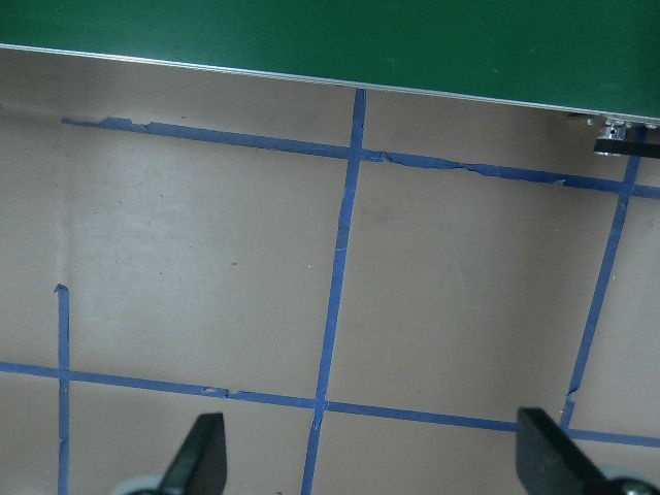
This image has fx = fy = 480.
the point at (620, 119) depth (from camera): 331 mm
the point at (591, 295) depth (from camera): 436 mm
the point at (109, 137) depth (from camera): 409 mm
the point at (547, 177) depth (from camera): 413 mm
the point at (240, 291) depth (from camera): 438 mm
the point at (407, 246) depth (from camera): 428 mm
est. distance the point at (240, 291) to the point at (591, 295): 319 mm
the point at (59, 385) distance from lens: 461 mm
